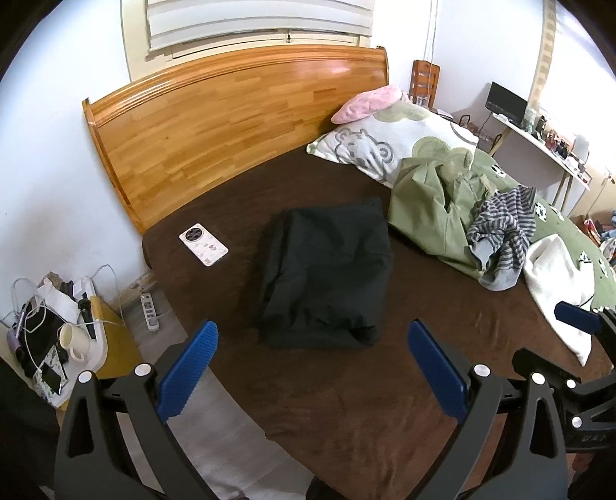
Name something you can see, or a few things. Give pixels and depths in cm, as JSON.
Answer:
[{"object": "bed", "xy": [346, 404], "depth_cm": 39.2}]

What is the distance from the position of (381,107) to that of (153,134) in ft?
2.645

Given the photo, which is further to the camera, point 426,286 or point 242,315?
point 426,286

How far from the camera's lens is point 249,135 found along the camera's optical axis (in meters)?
0.761

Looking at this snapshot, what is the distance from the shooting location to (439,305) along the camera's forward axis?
53.5 cm

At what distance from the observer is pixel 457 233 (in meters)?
0.569

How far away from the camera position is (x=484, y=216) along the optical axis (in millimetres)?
590

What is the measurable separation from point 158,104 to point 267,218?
497mm

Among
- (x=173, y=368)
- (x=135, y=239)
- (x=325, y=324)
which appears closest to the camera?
(x=173, y=368)

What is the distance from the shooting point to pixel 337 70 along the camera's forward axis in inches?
32.89

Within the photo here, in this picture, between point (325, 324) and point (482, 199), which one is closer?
point (325, 324)

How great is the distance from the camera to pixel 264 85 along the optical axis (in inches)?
26.65

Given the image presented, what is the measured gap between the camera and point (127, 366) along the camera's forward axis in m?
0.635

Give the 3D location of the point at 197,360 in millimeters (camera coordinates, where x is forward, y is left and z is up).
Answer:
(86, 48, -45)

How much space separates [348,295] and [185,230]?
515mm

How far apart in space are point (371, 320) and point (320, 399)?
188 mm

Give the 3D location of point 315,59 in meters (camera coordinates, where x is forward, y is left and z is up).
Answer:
(0.732, -0.027, 0.818)

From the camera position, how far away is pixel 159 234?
62.6 cm
